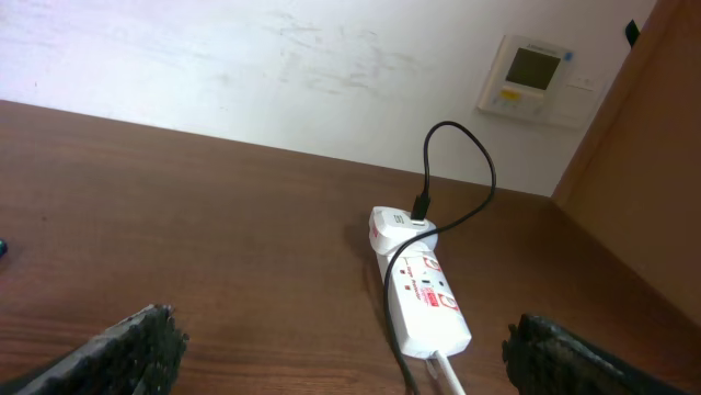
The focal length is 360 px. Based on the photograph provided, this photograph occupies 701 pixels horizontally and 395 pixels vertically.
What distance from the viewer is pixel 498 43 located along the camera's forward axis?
0.57m

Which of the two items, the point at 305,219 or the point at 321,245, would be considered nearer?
the point at 321,245

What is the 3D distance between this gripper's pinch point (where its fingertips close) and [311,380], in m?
0.20

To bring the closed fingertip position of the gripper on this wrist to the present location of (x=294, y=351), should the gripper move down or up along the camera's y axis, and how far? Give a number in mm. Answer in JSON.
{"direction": "down", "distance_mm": 88}

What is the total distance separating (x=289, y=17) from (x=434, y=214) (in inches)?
14.30

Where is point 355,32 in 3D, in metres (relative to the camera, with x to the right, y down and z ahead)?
(0.012, -0.249, 0.539)

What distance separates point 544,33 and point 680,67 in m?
0.20

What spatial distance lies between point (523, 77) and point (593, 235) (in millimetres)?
306

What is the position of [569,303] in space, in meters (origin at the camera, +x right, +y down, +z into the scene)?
(0.270, 0.130, 0.429)

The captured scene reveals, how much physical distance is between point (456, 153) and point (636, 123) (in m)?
0.29

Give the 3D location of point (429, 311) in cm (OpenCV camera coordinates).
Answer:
(7.4, 10.3, 32.0)

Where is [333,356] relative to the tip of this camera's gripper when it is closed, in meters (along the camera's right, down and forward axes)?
(-0.011, 0.094, 0.192)

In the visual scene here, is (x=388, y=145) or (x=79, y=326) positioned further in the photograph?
(x=388, y=145)

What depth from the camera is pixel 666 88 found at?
0.55 metres

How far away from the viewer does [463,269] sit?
43.7 centimetres

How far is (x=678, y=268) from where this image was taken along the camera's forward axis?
19.43 inches

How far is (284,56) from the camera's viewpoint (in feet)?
1.78

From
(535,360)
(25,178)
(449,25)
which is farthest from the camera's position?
(449,25)

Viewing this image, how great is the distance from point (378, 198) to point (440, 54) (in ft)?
0.83

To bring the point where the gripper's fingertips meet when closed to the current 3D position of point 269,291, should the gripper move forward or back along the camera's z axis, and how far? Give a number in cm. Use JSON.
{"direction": "forward", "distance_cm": 23.6}

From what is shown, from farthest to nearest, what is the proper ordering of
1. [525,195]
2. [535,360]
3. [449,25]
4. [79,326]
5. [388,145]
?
[525,195] → [388,145] → [449,25] → [79,326] → [535,360]

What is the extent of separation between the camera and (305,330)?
30.1 centimetres

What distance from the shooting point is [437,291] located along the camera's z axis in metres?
0.35

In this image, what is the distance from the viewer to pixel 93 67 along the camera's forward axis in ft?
1.71

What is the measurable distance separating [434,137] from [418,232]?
0.29m

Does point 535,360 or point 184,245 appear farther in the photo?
point 184,245

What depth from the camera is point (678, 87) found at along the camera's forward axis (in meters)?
0.53
